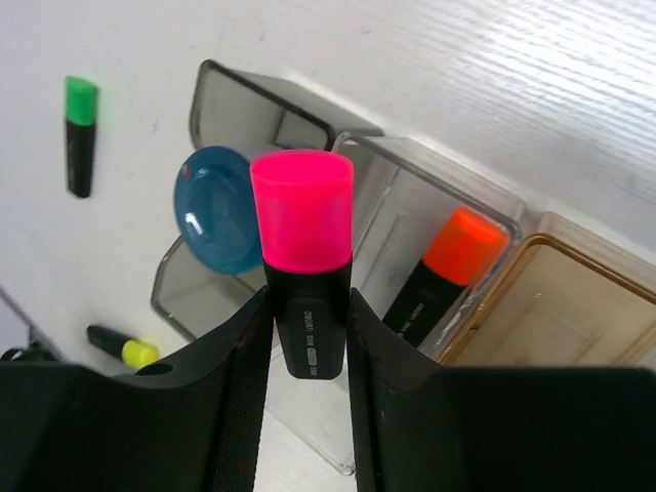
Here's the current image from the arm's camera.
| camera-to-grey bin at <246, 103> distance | 21.9 centimeters. |
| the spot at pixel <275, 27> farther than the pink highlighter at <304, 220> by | 12.9 centimeters. |
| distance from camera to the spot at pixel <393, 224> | 23.0 centimeters. |
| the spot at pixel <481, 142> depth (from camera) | 19.5 centimeters. |
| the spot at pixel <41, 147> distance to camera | 39.7 centimeters. |
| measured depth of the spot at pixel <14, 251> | 49.2 centimeters. |
